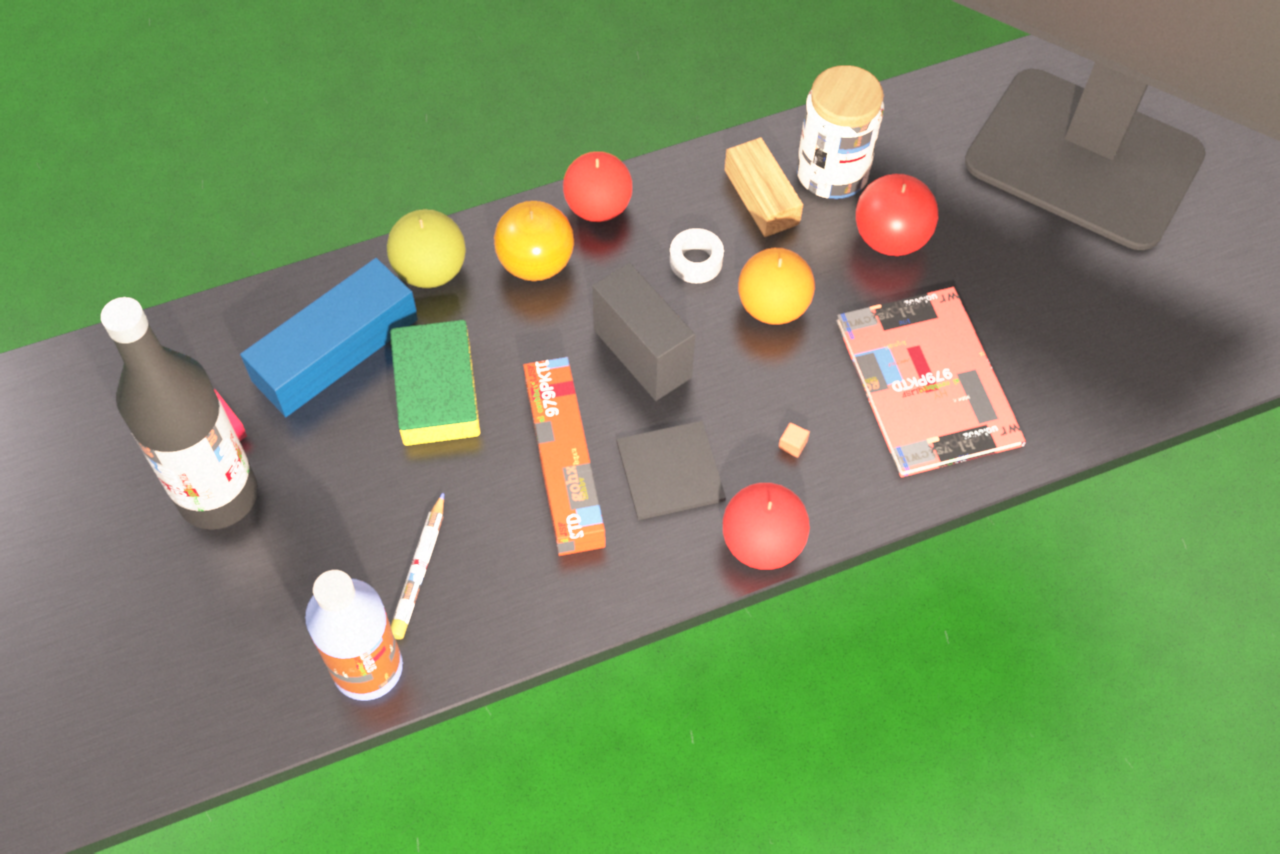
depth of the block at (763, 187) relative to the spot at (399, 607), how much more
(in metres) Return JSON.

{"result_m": 0.20}

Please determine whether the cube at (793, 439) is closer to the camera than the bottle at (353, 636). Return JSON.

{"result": false}

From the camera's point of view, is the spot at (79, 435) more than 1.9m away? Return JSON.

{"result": false}

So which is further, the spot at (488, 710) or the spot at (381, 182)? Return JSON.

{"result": "spot at (381, 182)"}

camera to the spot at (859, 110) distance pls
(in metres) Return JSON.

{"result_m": 1.46}

